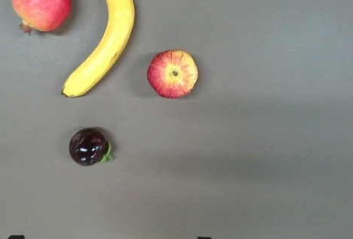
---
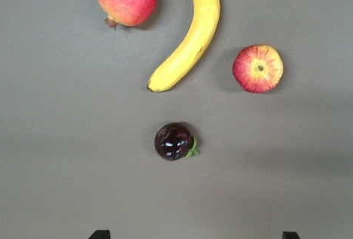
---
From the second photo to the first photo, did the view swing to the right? yes
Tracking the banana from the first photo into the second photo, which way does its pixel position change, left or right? right
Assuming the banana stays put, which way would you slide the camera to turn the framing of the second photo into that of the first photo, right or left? right
